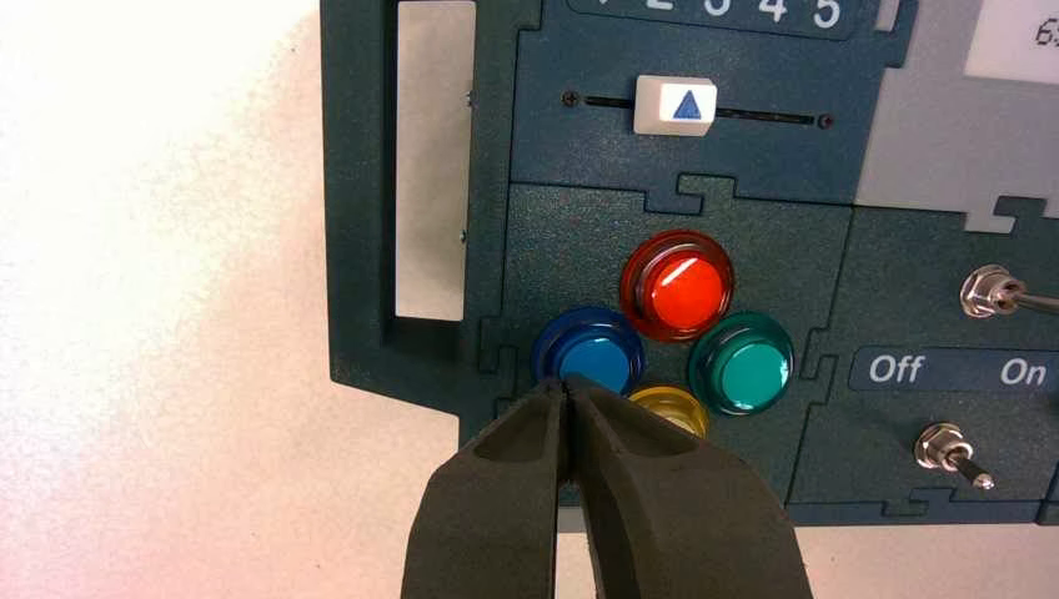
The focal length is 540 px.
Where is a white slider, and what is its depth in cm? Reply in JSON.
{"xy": [676, 102], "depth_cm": 12.8}
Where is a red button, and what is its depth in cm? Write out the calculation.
Position in the image: (678, 287)
Endpoints: (620, 286), (733, 286)
Span in the image = 733 − 620 = 113 px
Actual span ≈ 3.2 cm
Depth = focal length × actual span / span in the image = 540 × 3.2 / 113 = 15.3 cm
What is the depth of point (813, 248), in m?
0.157
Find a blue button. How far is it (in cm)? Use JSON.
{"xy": [592, 360], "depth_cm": 14.9}
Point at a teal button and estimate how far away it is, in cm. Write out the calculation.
Position in the image: (744, 365)
Endpoints: (705, 402), (780, 327)
Span in the image = √((780 − 705)² + (402 − 327)²) = 106 px
Actual span ≈ 3.1 cm
Depth = focal length × actual span / span in the image = 540 × 3.1 / 106 = 15.8 cm
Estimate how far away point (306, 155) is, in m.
0.215
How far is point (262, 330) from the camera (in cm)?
23.3
